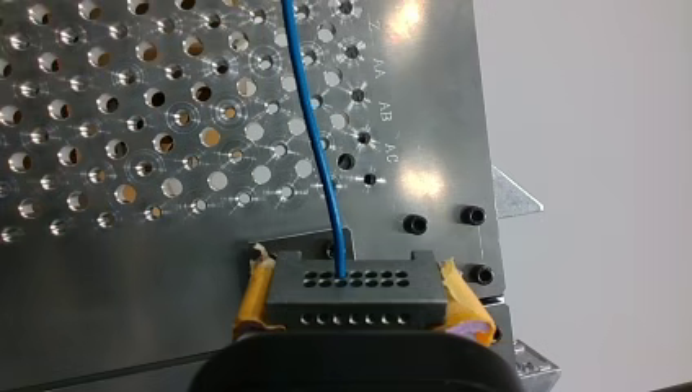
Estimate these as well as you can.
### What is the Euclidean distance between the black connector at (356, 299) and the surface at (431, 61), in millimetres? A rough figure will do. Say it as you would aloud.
One hundred sixty-one millimetres

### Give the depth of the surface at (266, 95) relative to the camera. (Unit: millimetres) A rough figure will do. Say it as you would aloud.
Two hundred twenty-five millimetres

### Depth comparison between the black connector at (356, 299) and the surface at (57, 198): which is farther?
The surface at (57, 198)

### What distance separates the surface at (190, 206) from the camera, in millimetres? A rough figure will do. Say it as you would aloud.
Two hundred twenty-three millimetres

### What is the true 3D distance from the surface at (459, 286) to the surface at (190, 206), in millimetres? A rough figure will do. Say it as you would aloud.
One hundred forty-five millimetres

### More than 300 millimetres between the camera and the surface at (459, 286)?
No

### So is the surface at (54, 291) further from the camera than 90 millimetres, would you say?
Yes

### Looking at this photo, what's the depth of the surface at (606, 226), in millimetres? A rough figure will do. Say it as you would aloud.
Three hundred two millimetres

